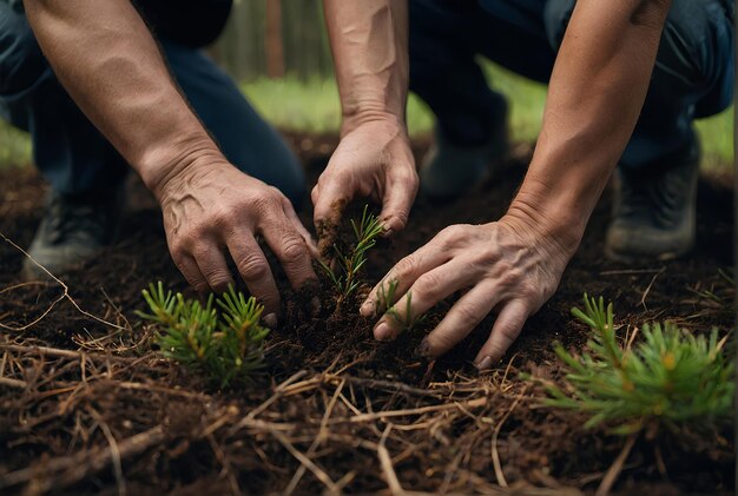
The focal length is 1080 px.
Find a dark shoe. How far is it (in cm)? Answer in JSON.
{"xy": [656, 209], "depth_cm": 130.3}
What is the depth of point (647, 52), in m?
0.94
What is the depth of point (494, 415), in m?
0.87
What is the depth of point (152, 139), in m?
0.99
